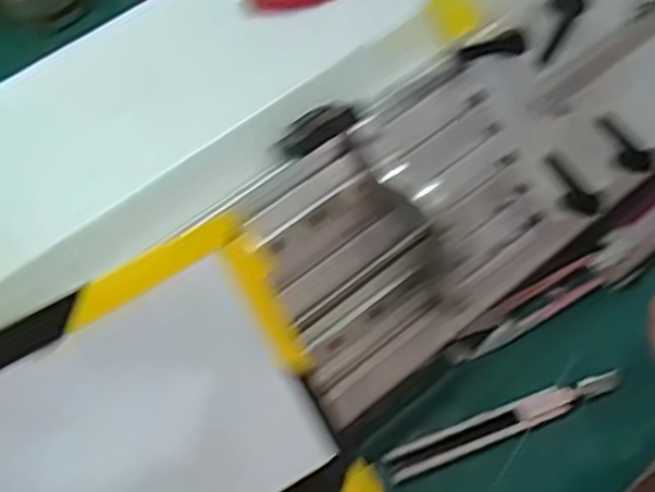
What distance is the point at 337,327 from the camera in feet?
1.268

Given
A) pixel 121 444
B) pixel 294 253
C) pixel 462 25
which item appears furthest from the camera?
pixel 462 25

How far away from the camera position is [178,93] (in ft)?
1.476

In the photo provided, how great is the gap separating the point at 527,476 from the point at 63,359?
0.252 meters

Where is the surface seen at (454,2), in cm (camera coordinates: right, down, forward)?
(6.9, -13.2, 41.2)

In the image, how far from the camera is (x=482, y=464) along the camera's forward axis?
422mm

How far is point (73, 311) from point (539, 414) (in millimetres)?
256

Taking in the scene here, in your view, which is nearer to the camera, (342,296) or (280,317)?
(280,317)

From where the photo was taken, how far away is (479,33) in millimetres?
402

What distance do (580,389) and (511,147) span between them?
0.140 metres

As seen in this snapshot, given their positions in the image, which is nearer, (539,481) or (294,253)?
(294,253)

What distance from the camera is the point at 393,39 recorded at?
0.425 m

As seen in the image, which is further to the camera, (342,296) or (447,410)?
(447,410)

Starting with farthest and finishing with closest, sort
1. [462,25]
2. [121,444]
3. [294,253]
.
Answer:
[462,25] > [294,253] > [121,444]

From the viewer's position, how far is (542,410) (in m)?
0.427

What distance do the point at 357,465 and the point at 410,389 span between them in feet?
0.397

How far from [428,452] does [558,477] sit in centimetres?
7.1

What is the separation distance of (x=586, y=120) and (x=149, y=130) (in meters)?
0.246

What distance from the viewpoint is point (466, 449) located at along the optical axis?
424mm

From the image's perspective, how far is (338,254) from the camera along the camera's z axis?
38.3 cm

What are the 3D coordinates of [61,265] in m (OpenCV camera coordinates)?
(-0.146, 0.010, 0.419)

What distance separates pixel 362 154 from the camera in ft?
1.242

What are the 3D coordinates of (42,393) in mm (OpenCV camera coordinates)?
(-117, 61, 316)
